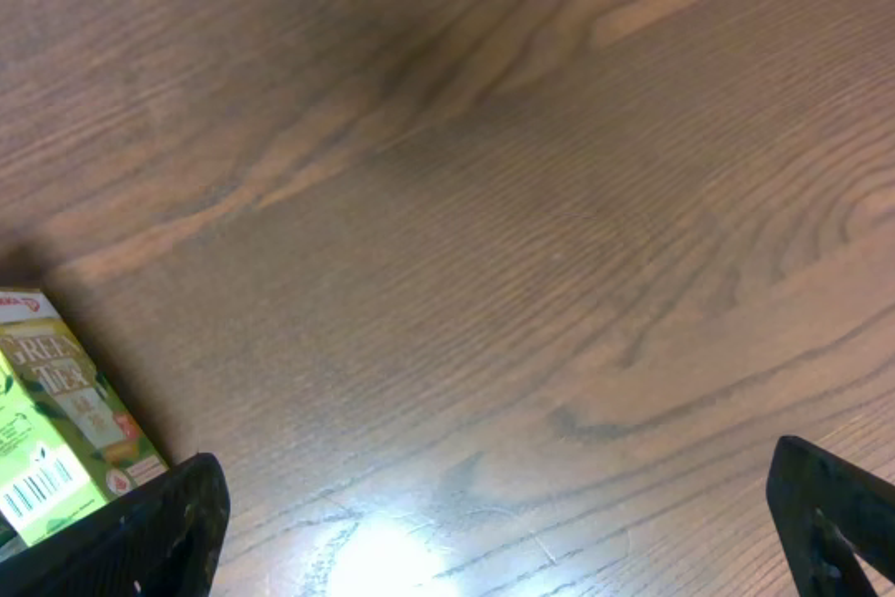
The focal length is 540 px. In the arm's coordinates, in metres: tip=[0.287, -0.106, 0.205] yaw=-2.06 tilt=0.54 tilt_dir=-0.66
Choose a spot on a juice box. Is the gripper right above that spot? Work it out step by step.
Juice box: at (57, 450)
Spot straight below the gripper: (450, 395)
Offset right in the image: about -0.175 m
Offset up in the image: about -0.020 m
Image right, in the arm's axes = (cos(yaw), sin(yaw)) = (cos(-2.06), sin(-2.06)) = (-0.470, -0.883)
Image up, in the arm's axes = (-sin(yaw), cos(yaw)) = (0.883, -0.470)
Move = offset right * image right + offset up * image up = -0.175 * (-0.470, -0.883) + (-0.020) * (0.883, -0.470) = (0.065, 0.164) m
Goal = tip + move = (0.287, -0.106) + (0.065, 0.164) = (0.352, 0.058) m
Distance to move = sqrt(0.065^2 + 0.164^2) = 0.176 m
Lined up (within 0.02 m)? 0.176 >= 0.02, so no
